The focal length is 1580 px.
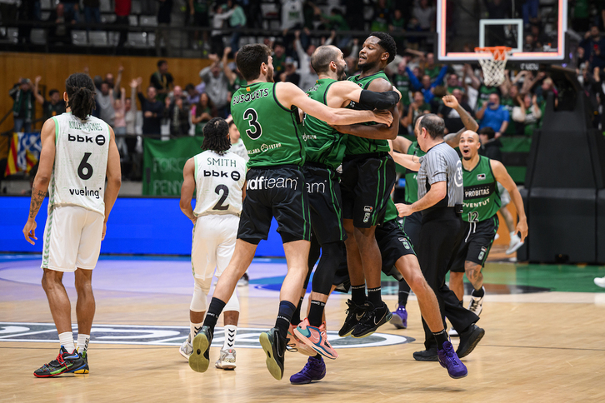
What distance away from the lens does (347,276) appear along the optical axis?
583 inches

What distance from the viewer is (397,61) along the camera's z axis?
41.5 m

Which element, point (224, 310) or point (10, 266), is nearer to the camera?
point (224, 310)

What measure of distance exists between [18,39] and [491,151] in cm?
1855

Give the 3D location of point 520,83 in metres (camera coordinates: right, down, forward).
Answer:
(5.40, -2.92, 39.06)

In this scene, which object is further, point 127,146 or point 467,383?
point 127,146

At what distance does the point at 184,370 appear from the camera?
13.5m

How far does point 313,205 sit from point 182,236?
2280 centimetres

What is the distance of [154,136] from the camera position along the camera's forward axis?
115 ft

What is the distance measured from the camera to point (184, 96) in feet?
130

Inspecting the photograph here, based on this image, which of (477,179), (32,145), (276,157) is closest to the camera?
(276,157)

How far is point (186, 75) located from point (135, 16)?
347 cm

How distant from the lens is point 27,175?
36.2 metres

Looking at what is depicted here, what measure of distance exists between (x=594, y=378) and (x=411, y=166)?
16.0 feet

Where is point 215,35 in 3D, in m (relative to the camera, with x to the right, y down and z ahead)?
(-2.48, -4.73, 44.84)

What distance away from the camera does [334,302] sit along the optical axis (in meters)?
21.9

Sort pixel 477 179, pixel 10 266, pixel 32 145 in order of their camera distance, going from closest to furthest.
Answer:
pixel 477 179, pixel 10 266, pixel 32 145

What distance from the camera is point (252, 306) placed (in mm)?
21000

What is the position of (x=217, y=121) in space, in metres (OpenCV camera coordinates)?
(-0.80, -0.75, 14.95)

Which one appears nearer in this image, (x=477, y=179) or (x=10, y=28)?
(x=477, y=179)

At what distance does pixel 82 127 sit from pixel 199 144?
19.9 m

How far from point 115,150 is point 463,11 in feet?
56.8

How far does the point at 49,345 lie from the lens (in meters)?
15.5
